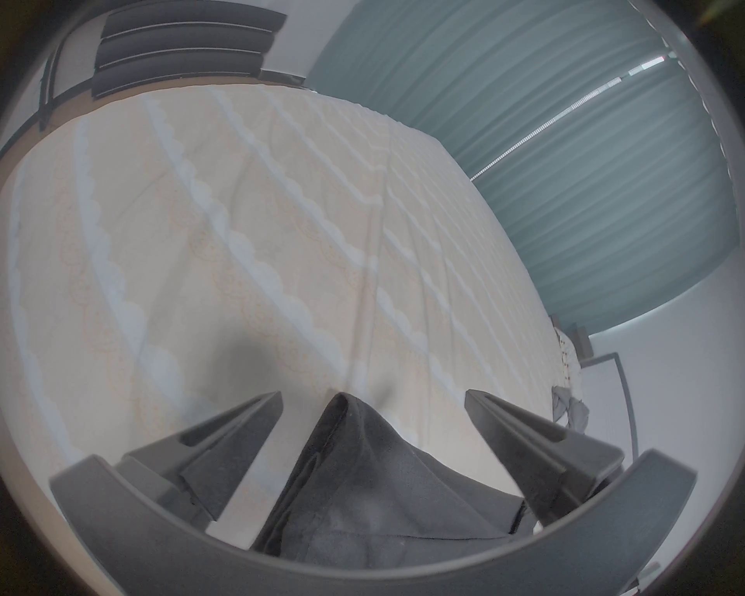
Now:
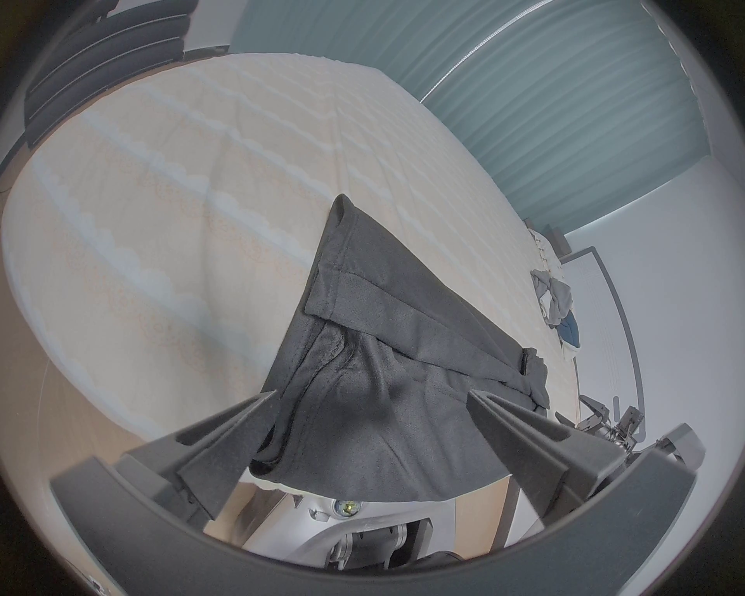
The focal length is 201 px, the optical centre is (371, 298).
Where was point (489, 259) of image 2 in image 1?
[517, 397]
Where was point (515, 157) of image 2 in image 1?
[554, 251]
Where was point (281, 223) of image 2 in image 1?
hidden
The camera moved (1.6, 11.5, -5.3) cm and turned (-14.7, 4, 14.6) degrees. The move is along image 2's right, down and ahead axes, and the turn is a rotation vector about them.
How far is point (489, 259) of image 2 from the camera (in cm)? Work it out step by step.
Same point in image 1: (517, 397)
Lens distortion: too large to triangulate
Depth ≈ 39.8 cm
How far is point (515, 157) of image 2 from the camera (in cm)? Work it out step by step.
Same point in image 1: (554, 251)
Lens distortion: too large to triangulate
Depth ≈ 109.1 cm
